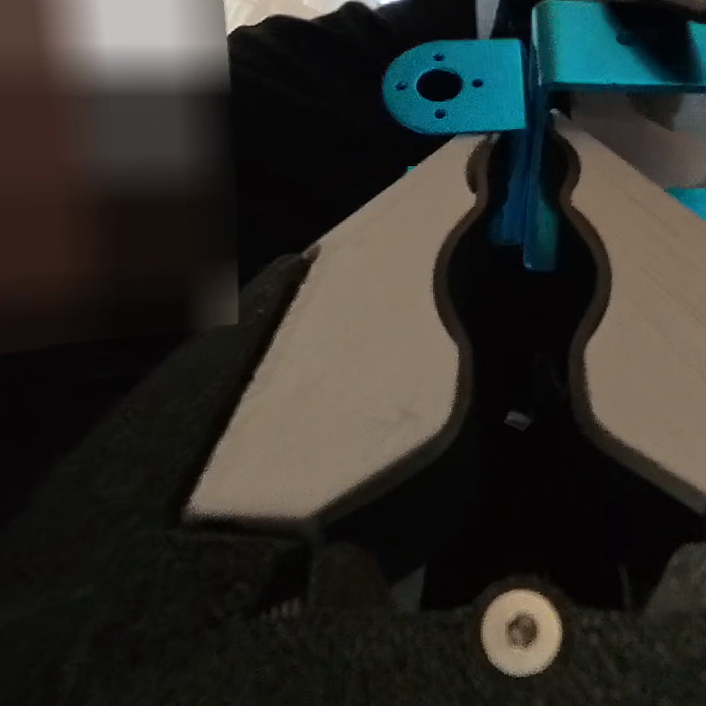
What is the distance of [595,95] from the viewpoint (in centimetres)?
18.1

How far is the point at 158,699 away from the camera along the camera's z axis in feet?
0.196

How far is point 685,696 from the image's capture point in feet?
0.166

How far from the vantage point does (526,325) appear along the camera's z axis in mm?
381

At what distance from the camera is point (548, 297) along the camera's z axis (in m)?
0.383

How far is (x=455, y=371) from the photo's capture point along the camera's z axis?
0.262 feet

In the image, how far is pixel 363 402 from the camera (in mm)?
79

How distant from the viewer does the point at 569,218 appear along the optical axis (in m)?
0.096

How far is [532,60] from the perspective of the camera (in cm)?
11.6
